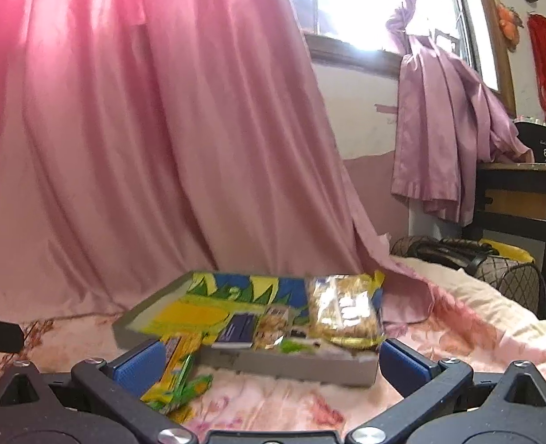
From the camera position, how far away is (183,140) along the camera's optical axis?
22.35 inches

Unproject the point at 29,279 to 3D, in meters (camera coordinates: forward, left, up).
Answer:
(0.529, 0.493, -0.099)

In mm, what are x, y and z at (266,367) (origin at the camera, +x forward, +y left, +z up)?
(346, 8, -162)

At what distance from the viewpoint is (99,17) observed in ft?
1.752

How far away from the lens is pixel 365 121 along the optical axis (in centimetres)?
79.2

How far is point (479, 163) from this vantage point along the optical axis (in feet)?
2.497

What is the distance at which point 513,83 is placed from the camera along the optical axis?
940 millimetres

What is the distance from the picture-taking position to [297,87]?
0.566 meters

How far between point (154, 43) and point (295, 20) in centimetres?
26.8

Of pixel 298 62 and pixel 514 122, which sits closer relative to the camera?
pixel 298 62

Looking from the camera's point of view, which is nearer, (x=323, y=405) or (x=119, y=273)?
(x=323, y=405)

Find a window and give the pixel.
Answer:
(356, 5)

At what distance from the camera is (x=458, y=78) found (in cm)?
74.3

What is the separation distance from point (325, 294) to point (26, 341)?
44.8cm

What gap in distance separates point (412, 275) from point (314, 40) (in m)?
0.616

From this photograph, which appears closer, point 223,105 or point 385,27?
point 223,105

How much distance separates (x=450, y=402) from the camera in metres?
0.066

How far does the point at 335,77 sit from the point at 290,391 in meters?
0.717
